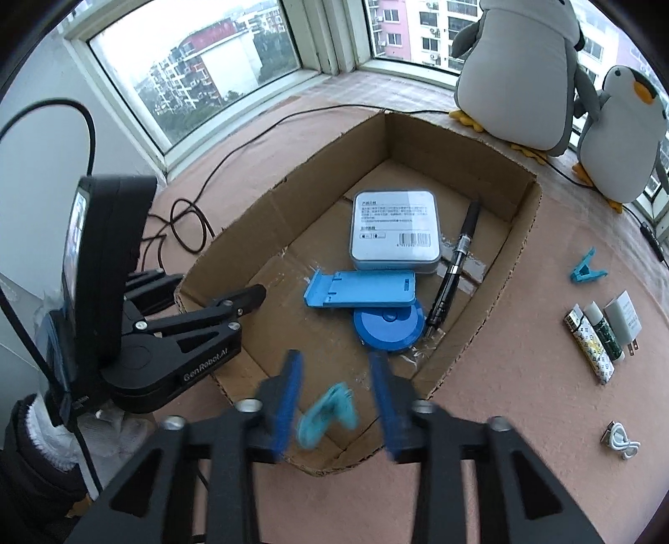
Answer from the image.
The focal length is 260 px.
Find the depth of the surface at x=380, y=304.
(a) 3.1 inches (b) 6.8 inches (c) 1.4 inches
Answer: (b) 6.8 inches
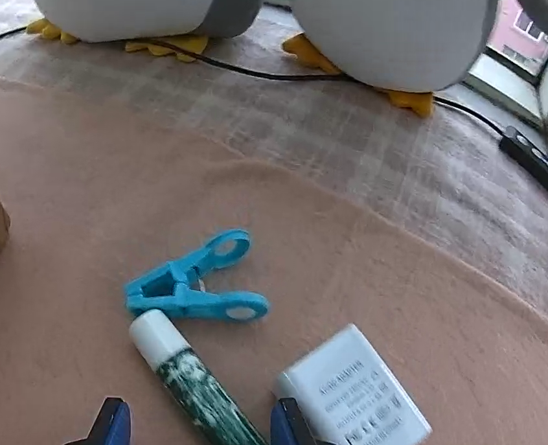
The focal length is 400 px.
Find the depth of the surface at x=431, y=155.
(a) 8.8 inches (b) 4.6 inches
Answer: (a) 8.8 inches
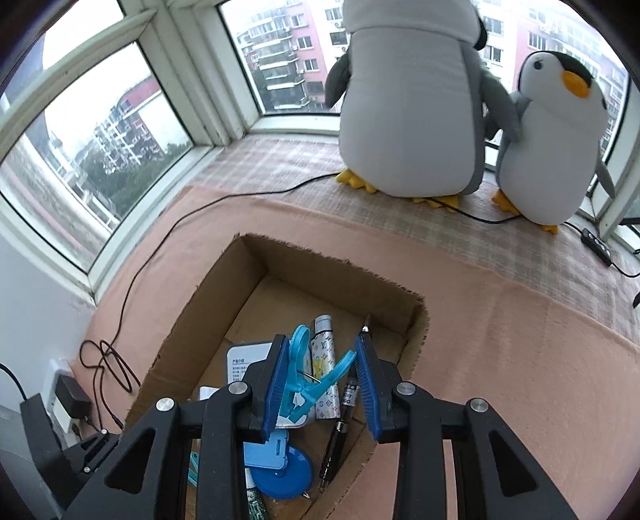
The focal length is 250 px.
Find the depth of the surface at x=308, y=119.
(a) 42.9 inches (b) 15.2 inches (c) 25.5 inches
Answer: (b) 15.2 inches
